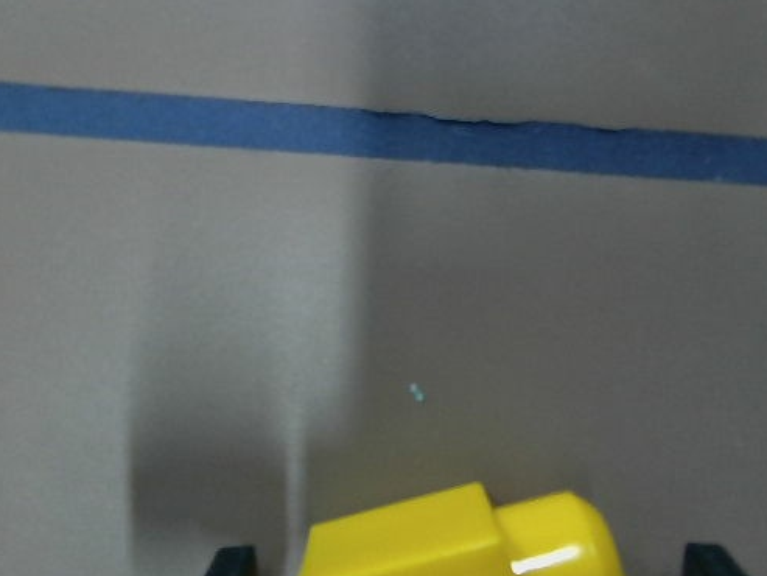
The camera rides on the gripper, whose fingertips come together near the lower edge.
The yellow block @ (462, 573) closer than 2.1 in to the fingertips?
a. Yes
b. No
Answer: a. Yes
